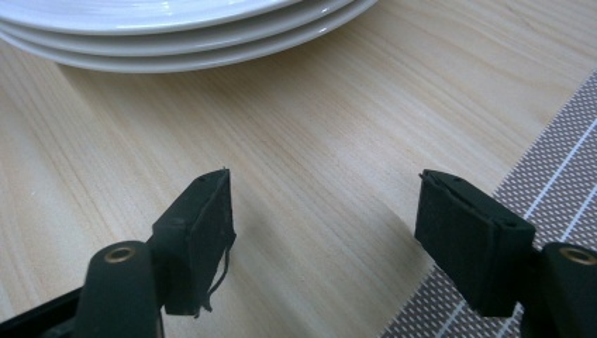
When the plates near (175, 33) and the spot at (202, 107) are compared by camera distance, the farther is the spot at (202, 107).
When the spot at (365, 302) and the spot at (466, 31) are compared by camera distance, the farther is the spot at (466, 31).
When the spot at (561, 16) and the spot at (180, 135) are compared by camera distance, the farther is the spot at (561, 16).
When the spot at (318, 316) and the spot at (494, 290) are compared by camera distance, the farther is the spot at (318, 316).
